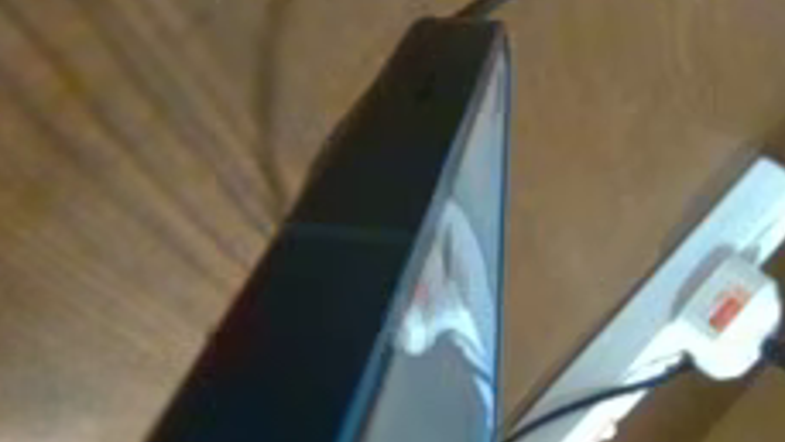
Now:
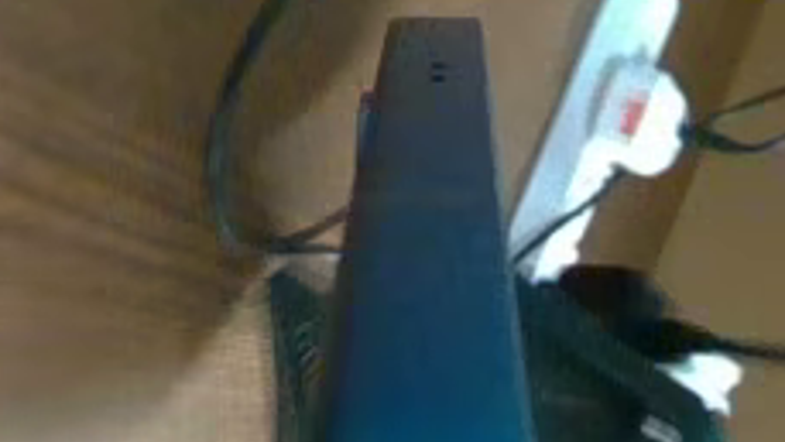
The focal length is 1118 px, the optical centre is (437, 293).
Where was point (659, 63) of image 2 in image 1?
[766, 268]
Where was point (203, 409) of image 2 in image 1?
out of view
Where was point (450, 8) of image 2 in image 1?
[596, 127]
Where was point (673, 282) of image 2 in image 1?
out of view
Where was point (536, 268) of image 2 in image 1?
[572, 430]
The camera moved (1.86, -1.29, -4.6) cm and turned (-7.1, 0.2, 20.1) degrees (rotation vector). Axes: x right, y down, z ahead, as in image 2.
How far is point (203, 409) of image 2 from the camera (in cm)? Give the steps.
Match in image 1: out of view, so can't triangulate
Depth by eye ~ 39.2 cm
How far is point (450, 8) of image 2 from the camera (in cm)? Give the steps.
Match in image 1: (596, 127)
Lens distortion: small
Corrected for the turn = (596, 127) rotated by (7.1, -0.2, -20.1) degrees = (504, -61)
Disparity in y = -61 - 8 = -69 px
Pixels from centre = -61 - 293 = -354 px
Depth = (focal length * move down - pixels from centre * move ahead) / disparity = (1118 * (-1.29) - (-354) * (-4.6)) / (-69) = (-1442.22 - 1628.4) / (-69) = -3070.62 / (-69) = 44.5 cm
